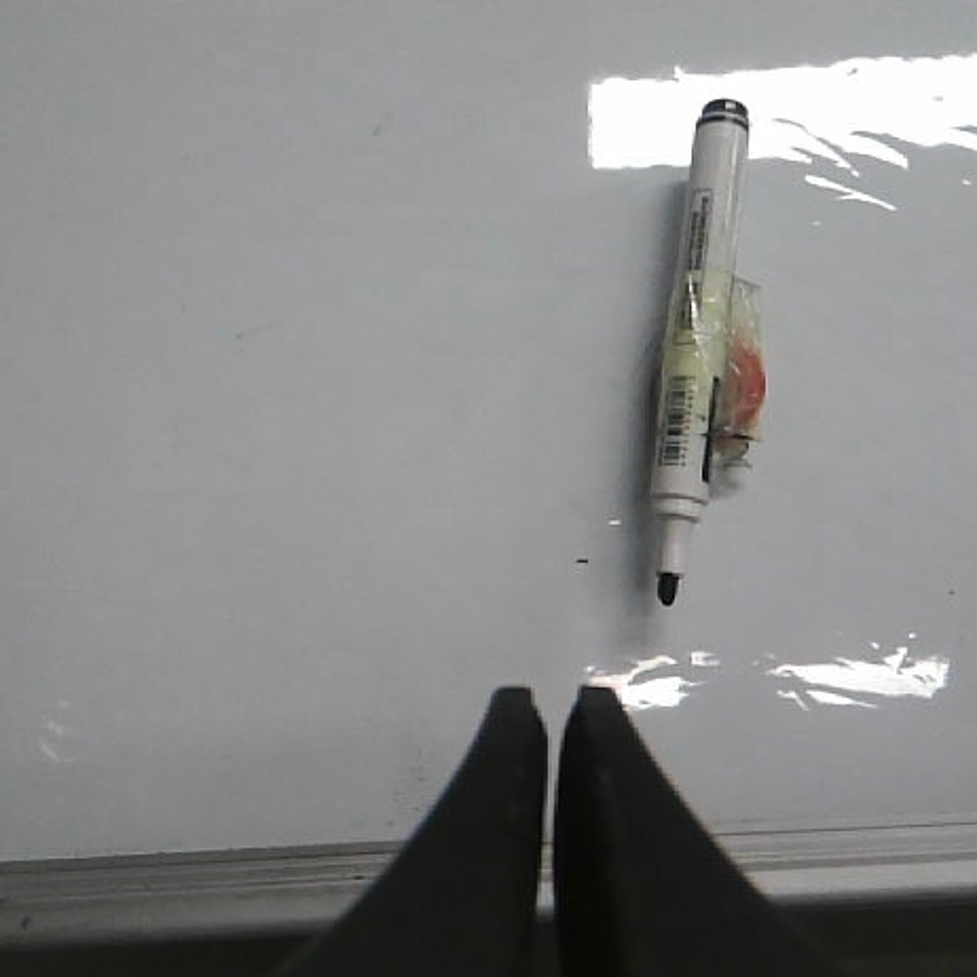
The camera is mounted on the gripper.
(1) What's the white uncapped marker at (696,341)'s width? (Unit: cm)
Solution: I'd put it at 1.6 cm.
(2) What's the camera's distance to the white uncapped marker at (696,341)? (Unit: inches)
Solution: The depth is 10.4 in.
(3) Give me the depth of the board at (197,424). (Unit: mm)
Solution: Looks like 277 mm.
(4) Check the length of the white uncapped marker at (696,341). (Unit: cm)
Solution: Estimated 13.2 cm.
